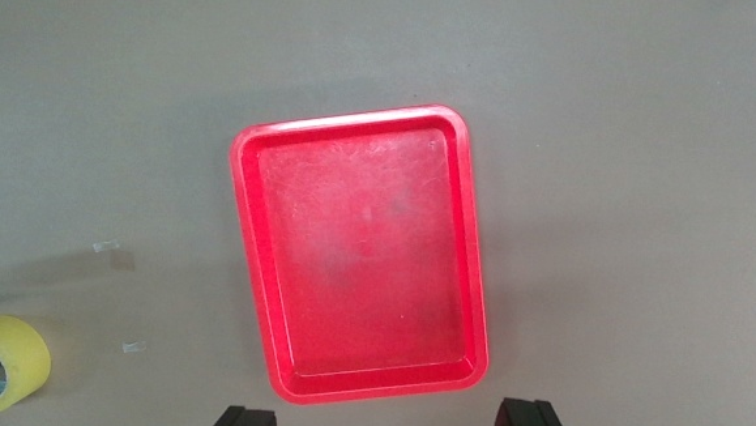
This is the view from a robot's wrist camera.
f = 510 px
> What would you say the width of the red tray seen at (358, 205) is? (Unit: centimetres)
I'd say 26.2 cm.
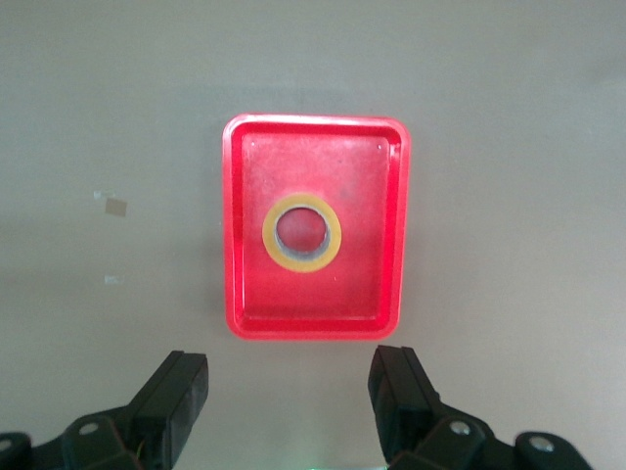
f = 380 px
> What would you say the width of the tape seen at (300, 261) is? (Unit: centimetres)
I'd say 11.0 cm.
